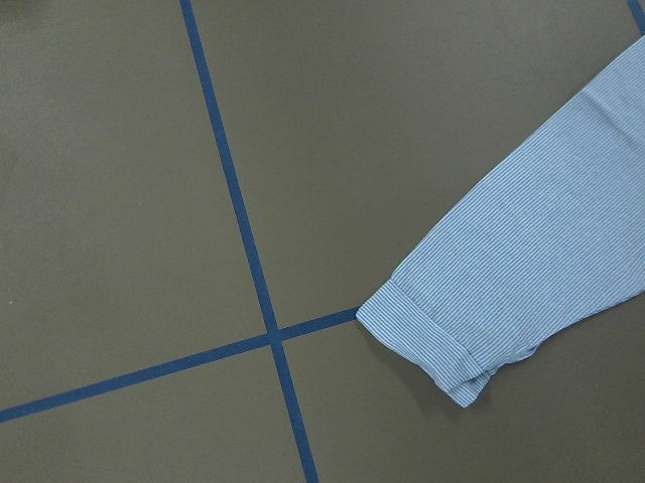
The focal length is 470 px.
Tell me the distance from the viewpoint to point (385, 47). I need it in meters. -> 0.437 meters or so.
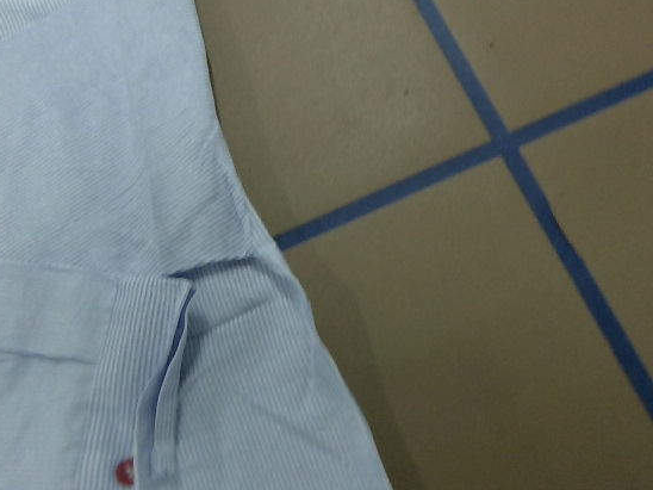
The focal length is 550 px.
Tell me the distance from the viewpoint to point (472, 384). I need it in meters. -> 0.263 meters or so.
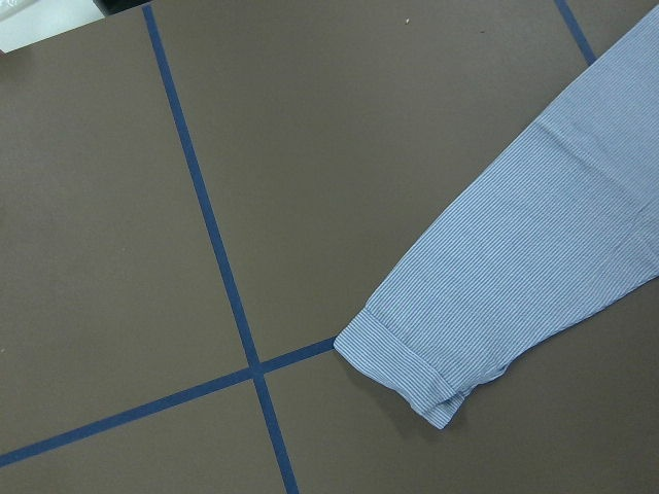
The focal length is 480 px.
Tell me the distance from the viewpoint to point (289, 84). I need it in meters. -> 0.482 meters or so.
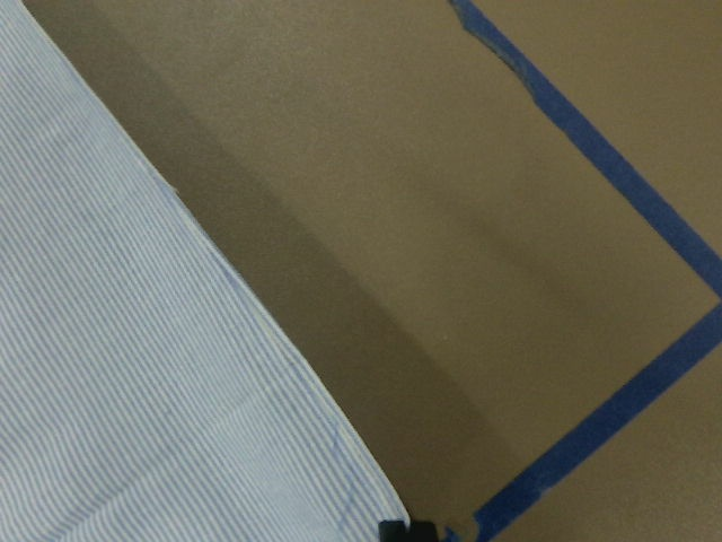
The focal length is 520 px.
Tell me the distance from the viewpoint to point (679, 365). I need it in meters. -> 0.178 meters or so.
